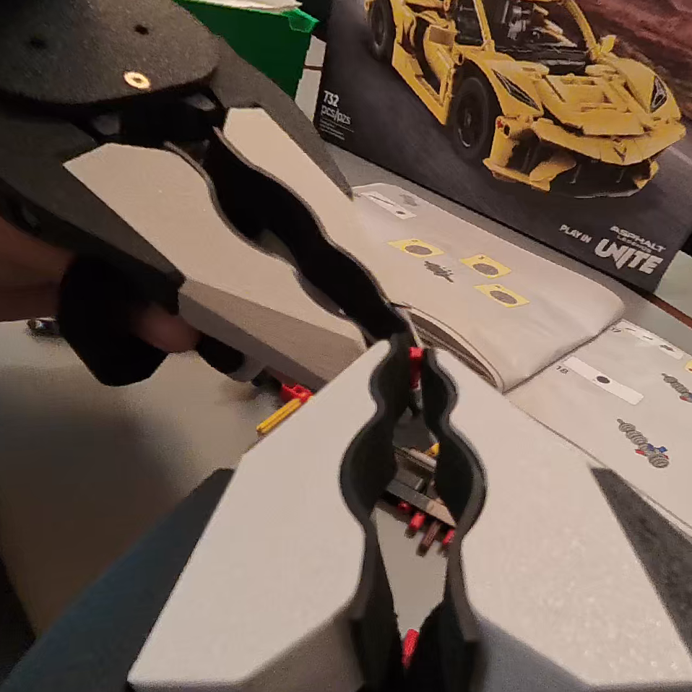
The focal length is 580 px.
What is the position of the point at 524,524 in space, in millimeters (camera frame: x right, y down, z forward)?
(26, 26, 79)

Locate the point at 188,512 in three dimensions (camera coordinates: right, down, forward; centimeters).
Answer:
(-2.3, 2.6, 8.8)

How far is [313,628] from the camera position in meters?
0.067

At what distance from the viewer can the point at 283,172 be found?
17.7 cm

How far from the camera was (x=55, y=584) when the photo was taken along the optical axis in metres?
0.197

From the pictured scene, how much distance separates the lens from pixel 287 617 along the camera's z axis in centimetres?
6.9

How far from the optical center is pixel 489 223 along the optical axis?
0.560 meters

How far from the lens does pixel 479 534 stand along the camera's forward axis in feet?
0.256

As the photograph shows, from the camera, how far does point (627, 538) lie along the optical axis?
0.075 meters

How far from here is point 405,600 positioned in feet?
0.691

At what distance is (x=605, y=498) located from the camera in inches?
3.23
